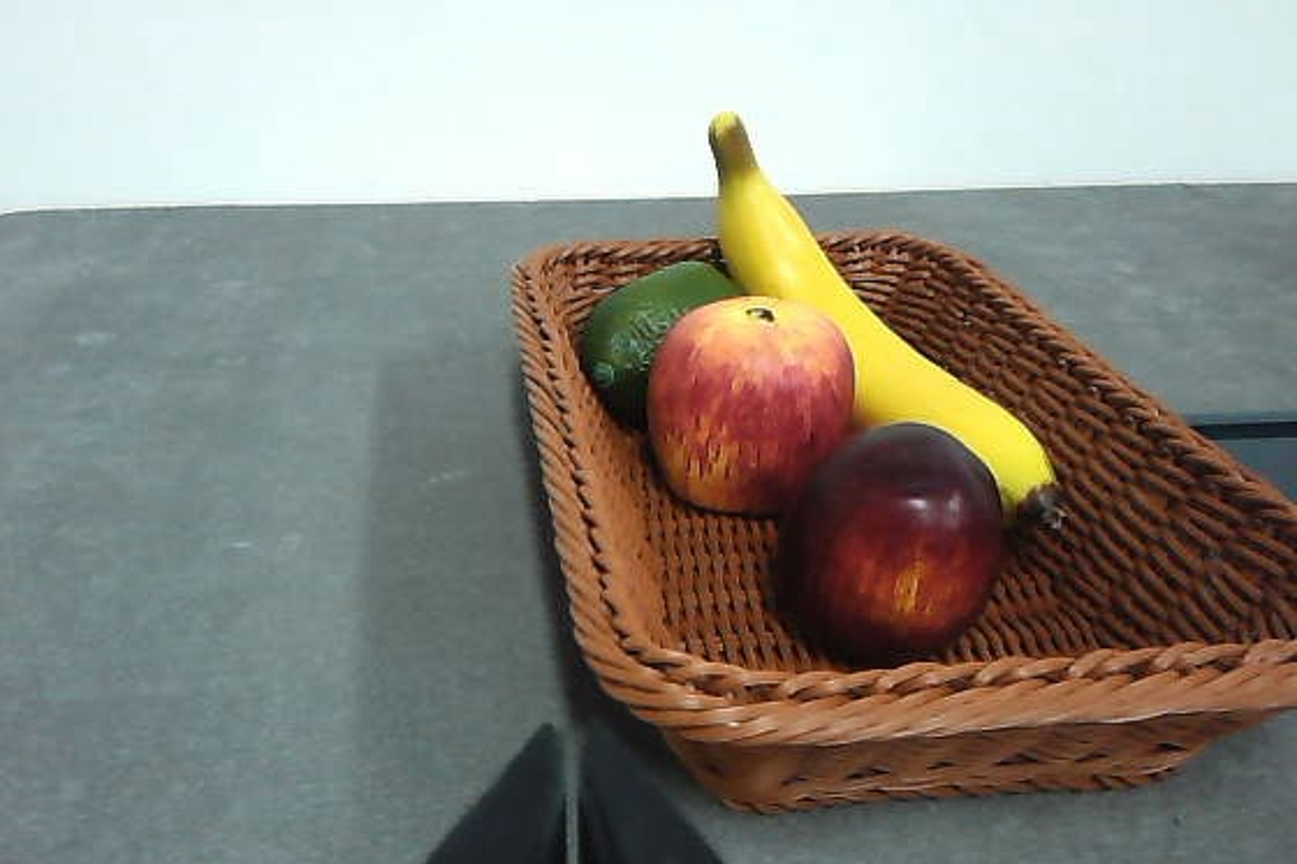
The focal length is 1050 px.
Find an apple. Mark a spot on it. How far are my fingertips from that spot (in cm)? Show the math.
Where the fingertips would meet: pixel (581, 754), depth ≈ 12.3 cm
Apple: pixel (753, 371), depth ≈ 33.2 cm
Ahead = object depth − fingertip depth = 33.2 − 12.3 = 20.9 cm
Right of the fingertips ≈ 5.6 cm
Down from the fingertips ≈ -7.1 cm
Distance = √(ahead² + right² + down²) = √(20.9² + 5.6² + (-7.1)²) = 22.8 cm
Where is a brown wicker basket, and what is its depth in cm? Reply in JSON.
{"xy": [1175, 663], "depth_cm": 22.7}
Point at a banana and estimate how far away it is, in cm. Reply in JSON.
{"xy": [774, 255], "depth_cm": 41.3}
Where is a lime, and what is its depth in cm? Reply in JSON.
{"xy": [631, 320], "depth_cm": 39.9}
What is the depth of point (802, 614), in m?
0.30
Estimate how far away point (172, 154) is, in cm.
67.9
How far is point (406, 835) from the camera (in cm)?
26.2
